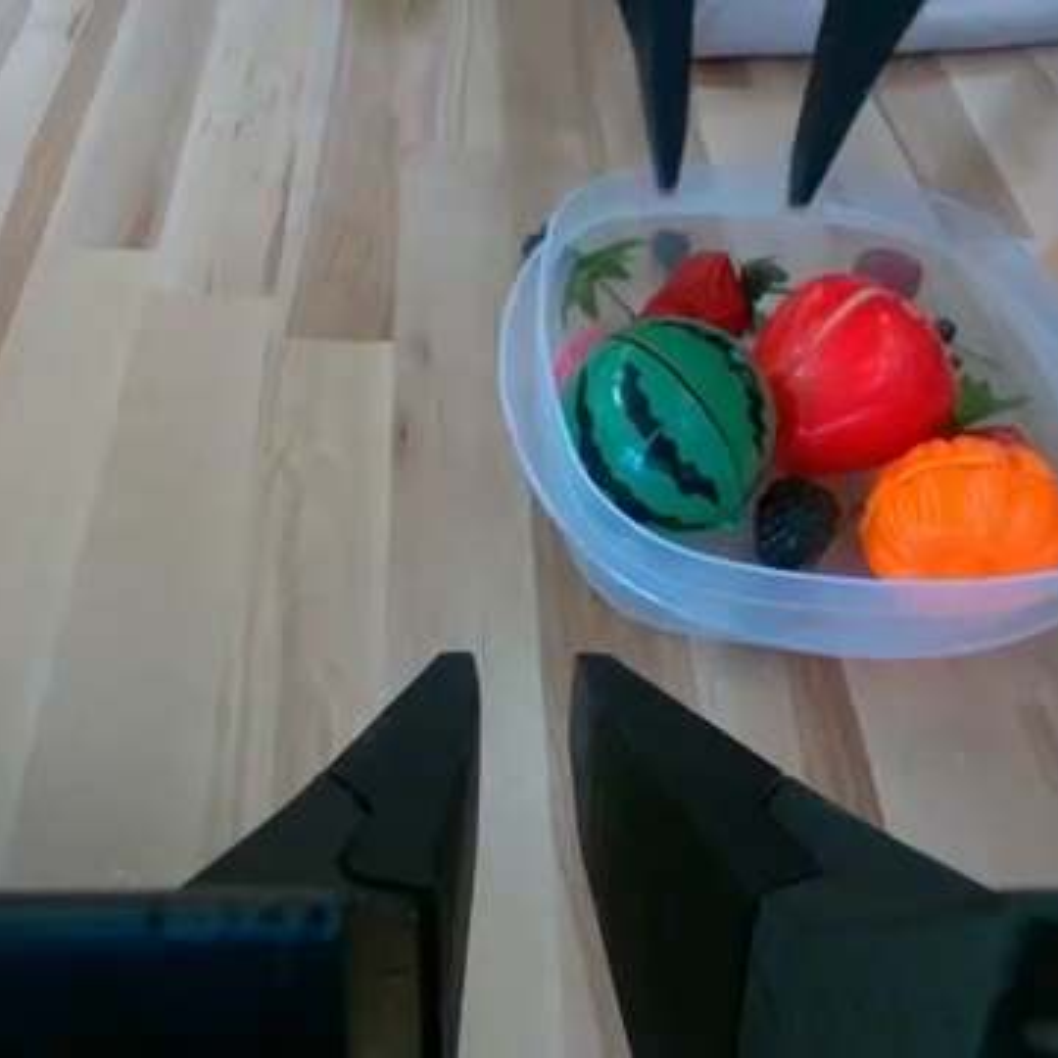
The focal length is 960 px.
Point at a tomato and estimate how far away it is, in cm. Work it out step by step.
Position in the image: (847, 351)
Edge pixels: (833, 277), (877, 466)
Apparent span = √((877 - 833)² + (466 - 277)²) = 194 px
Physical span ≈ 5.4 cm
Distance = focal length × physical span / apparent span = 960 × 5.4 / 194 = 26.7 cm
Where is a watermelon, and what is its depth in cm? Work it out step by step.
Position in the image: (665, 395)
Edge pixels: (638, 321), (707, 528)
Apparent span = √((707 - 638)² + (528 - 321)²) = 218 px
Physical span ≈ 5.7 cm
Distance = focal length × physical span / apparent span = 960 × 5.7 / 218 = 25.1 cm
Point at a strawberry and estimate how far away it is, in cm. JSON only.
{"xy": [712, 292], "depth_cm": 29.4}
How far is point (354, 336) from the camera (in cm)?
33.4
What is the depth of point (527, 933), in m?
0.23
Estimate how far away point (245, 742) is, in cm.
25.0
